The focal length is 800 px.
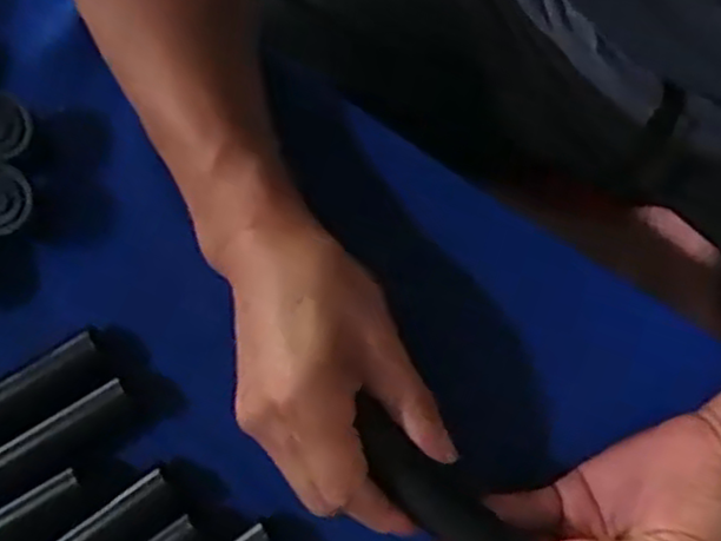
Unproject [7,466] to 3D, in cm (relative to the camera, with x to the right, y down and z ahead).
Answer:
(-16.7, 9.3, 37.9)

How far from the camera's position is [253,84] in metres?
0.399

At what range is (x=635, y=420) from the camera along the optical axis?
38.7 cm

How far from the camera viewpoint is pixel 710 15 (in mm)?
365

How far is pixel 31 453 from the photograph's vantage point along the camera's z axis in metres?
0.382

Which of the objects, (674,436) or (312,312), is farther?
(674,436)

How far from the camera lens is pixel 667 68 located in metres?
0.419

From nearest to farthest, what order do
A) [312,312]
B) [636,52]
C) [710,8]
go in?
1. [312,312]
2. [710,8]
3. [636,52]

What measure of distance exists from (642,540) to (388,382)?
0.399 ft

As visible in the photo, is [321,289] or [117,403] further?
[117,403]

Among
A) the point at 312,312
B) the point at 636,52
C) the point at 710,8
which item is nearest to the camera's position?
the point at 312,312

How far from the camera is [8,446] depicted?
1.252 ft

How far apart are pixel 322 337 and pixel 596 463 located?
6.02 inches

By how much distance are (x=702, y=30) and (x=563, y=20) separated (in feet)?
0.366

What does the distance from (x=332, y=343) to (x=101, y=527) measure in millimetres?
155

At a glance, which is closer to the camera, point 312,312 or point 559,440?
point 312,312

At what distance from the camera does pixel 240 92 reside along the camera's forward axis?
38.7 centimetres

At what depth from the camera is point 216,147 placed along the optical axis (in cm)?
36.6

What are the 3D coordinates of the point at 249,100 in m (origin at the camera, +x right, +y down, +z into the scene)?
(-0.053, -0.080, 0.389)

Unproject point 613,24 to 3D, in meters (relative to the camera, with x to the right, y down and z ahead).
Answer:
(0.124, -0.120, 0.398)

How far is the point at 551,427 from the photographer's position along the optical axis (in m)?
0.387

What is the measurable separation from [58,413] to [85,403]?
0.044ft

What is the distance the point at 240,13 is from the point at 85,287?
0.157m
